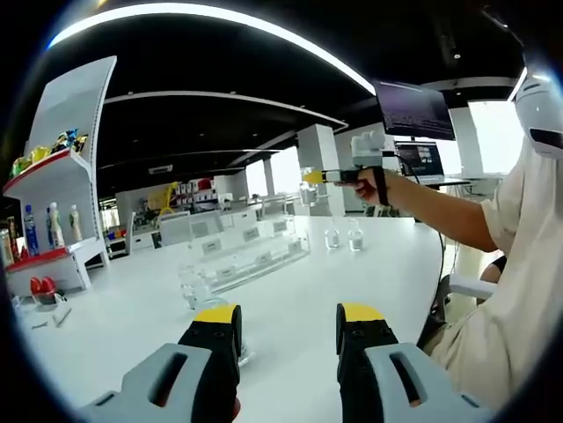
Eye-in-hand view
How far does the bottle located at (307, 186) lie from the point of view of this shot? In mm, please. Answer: 429
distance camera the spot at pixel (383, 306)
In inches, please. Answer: 10
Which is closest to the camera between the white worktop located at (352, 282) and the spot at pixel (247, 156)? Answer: white worktop located at (352, 282)
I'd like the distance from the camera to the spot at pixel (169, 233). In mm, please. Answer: 1037
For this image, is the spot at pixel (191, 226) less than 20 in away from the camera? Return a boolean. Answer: false
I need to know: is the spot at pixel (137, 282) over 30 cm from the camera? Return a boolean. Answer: true
